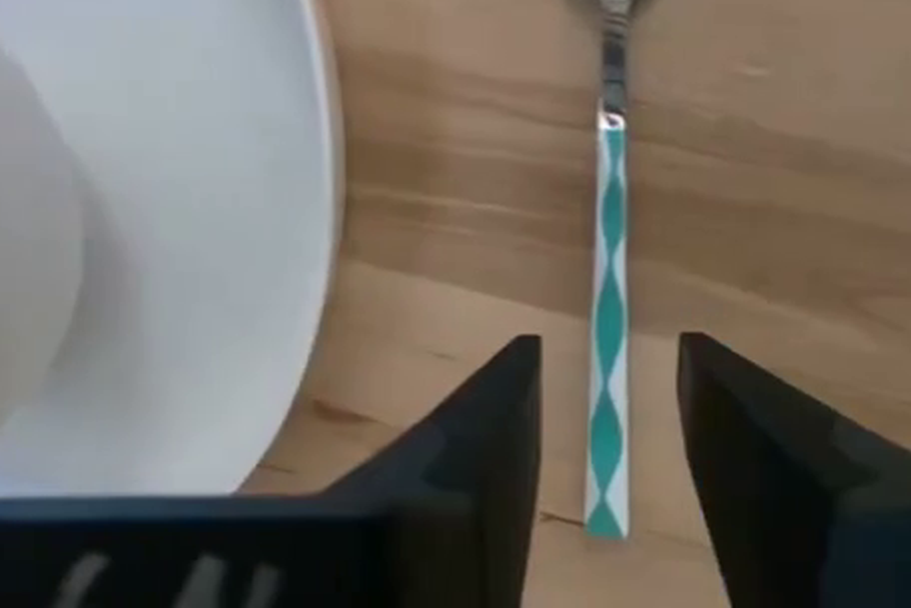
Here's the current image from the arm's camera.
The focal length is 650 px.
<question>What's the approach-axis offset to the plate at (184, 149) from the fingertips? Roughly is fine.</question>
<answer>8 cm forward.</answer>
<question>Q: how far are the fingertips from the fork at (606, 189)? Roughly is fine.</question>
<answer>Roughly 5 cm.</answer>
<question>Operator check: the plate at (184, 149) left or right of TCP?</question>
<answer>I'd say left.</answer>
